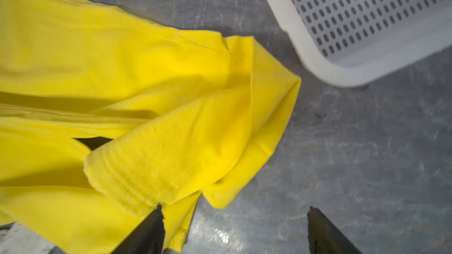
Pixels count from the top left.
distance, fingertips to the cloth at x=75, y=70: 31.3 cm.
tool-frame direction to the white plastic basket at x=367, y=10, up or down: Up.
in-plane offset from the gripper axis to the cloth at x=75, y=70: Left by 23.3 cm and up by 2.0 cm.
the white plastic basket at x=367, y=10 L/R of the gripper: Right.
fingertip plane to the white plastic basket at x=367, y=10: 22.1 cm.
